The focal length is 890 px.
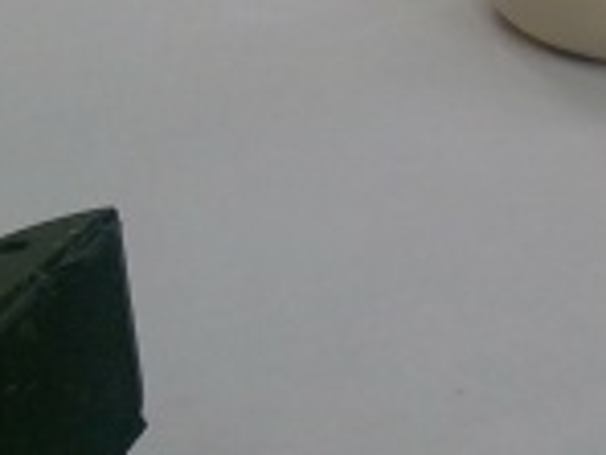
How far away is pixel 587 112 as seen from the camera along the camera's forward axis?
305mm

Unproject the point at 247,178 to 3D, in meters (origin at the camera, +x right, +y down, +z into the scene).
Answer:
(-0.015, -0.014, 0.265)

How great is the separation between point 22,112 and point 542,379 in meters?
0.18

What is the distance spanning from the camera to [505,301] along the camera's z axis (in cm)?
22.3

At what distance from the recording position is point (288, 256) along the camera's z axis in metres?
0.24

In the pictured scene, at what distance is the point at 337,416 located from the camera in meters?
0.19

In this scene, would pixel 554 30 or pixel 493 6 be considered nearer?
pixel 554 30

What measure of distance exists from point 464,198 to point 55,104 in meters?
0.13

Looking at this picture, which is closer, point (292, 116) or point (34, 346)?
point (34, 346)

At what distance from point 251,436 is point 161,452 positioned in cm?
1.8

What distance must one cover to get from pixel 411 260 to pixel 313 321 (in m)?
0.04

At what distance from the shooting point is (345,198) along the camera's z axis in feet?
0.84

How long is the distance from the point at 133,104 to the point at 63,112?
0.81 inches

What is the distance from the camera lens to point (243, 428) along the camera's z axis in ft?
0.62

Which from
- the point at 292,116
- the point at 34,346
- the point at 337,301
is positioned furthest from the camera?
the point at 292,116

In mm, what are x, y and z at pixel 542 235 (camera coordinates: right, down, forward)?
(68, 2, 246)

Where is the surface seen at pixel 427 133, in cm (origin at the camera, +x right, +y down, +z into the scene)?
(4.1, -3.1, 28.9)

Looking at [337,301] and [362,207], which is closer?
[337,301]

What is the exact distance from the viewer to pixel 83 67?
316mm

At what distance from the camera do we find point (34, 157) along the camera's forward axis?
0.27 metres

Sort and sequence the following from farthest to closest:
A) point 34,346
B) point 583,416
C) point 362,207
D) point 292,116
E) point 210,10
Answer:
point 210,10, point 292,116, point 362,207, point 583,416, point 34,346

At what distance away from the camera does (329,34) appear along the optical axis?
1.138ft

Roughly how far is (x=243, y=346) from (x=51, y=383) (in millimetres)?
127
